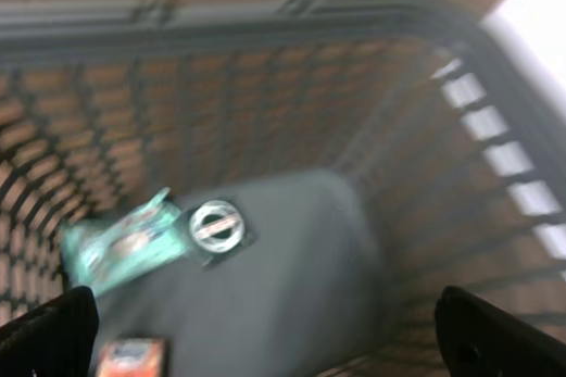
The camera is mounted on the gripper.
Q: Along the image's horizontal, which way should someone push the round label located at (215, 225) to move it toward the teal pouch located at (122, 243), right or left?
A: left
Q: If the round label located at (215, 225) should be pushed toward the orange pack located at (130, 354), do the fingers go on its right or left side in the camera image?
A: right
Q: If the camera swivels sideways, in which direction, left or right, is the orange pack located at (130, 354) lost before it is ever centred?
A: right
